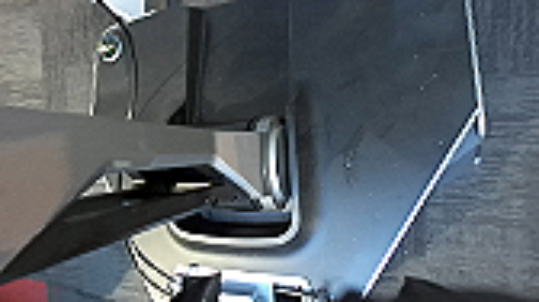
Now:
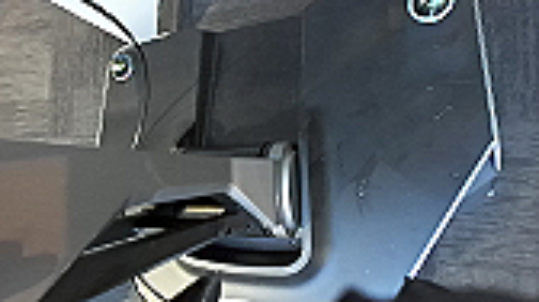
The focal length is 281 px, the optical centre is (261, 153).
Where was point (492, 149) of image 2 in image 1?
[476, 116]
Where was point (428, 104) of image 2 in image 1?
[414, 73]
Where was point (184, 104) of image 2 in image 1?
[174, 82]
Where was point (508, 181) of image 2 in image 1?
[498, 152]
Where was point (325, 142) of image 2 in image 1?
[313, 116]
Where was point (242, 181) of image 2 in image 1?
[226, 152]
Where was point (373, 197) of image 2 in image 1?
[360, 168]
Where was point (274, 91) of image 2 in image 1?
[263, 67]
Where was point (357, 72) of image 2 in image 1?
[344, 43]
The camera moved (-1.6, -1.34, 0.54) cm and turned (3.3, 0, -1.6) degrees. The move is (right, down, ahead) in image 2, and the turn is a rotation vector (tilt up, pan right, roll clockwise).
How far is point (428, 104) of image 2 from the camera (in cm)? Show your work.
Same point in image 1: (414, 73)
Lens distortion: small
Corrected for the turn = (414, 73) rotated by (-3.3, 0, 1.6) degrees = (414, 94)
Shift in x = 414 - 428 = -14 px
Pixels from centre = 414 - 261 = 153 px
Depth = (focal length · move right - pixels from centre · move ahead) / shift = (281 · (-1.6) - 153 · 0.54) / (-14) = (-449.6 - 82.62) / (-14) = -532.22 / (-14) = 38.0 cm
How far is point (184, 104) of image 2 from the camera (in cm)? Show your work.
Same point in image 1: (174, 82)
Lens distortion: small
Corrected for the turn = (174, 82) rotated by (-3.3, 0, 1.6) degrees = (177, 97)
Shift in x = 177 - 184 = -7 px, too small to triangulate
Depth ≈ 51.3 cm
